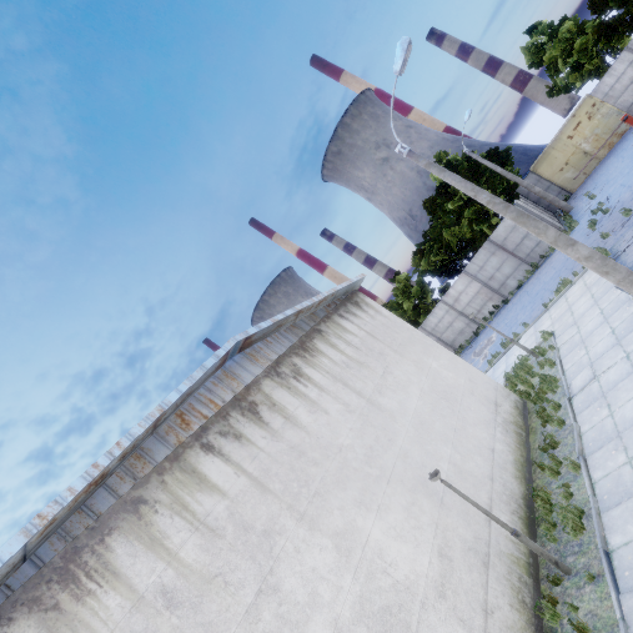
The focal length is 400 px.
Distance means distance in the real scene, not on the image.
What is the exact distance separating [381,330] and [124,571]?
11.5 metres

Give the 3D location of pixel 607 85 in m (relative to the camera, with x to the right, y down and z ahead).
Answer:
(20.81, -16.42, 32.04)

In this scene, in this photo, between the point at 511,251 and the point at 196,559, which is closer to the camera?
the point at 196,559

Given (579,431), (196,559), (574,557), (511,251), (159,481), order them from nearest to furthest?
1. (196,559)
2. (159,481)
3. (574,557)
4. (579,431)
5. (511,251)

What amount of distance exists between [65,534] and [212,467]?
2639mm

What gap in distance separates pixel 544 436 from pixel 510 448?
108cm

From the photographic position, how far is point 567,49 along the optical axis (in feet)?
126

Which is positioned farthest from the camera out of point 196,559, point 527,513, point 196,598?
point 527,513

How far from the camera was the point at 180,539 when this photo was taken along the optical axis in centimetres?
609

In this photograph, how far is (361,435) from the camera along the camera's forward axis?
10.1 meters

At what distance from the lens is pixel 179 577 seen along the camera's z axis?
5.65m

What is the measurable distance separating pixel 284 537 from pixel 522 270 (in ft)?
91.4

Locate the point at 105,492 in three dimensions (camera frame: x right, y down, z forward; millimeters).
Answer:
(-3491, 2918, 6131)

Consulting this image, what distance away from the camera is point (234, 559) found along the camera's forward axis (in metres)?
6.23

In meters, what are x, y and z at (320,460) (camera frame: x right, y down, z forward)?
(0.06, 3.27, 8.79)

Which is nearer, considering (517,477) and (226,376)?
(226,376)

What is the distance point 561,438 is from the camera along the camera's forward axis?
12.1 meters

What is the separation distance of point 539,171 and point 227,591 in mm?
38556

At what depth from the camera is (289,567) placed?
6.55 m

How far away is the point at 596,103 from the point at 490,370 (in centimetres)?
2364

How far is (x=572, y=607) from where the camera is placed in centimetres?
761

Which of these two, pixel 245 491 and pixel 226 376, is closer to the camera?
pixel 245 491

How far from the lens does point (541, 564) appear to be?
30.3 feet
